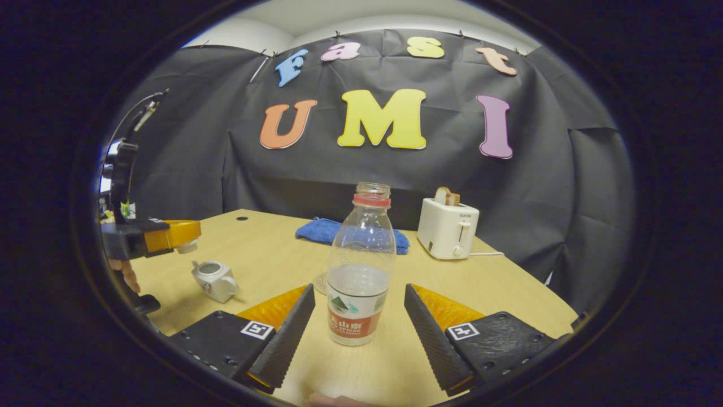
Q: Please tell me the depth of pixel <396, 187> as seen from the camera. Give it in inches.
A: 27.0
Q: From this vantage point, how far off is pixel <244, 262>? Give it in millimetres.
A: 347
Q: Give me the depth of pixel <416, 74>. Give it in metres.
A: 0.591
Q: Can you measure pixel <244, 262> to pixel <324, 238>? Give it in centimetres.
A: 25.3
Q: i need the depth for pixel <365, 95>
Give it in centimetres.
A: 66.4
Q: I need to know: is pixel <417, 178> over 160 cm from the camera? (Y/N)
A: N
